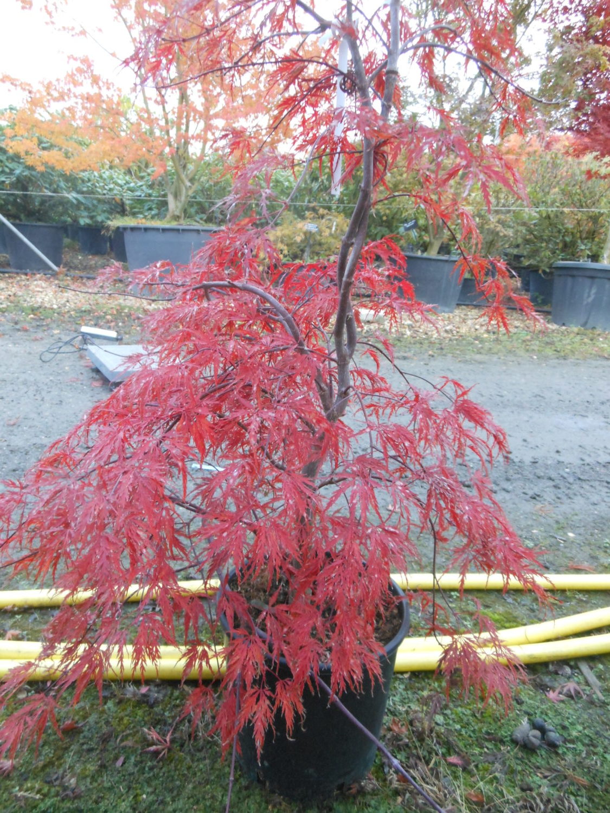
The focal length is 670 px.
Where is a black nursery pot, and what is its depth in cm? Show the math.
Pixel: (323, 733)
Endpoints: (269, 788), (408, 605)
Size in the image = √((408 − 269)² + (788 − 605)²) = 230 px
Physical size ≈ 36.0 cm
Distance from the camera = focal length × physical size / size in the image = 670 × 36.0 / 230 = 104.9 cm
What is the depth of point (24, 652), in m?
1.251
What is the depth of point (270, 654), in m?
0.932
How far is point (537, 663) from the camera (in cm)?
137.0
